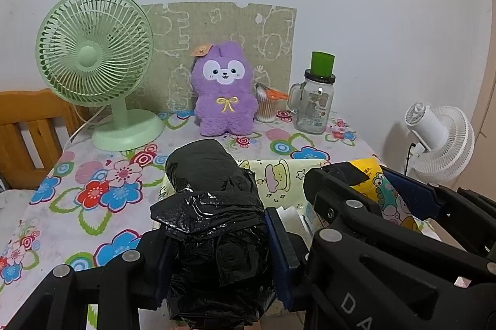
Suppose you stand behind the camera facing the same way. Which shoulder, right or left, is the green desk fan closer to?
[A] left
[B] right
A
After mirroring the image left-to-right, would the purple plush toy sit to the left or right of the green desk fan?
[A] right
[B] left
B
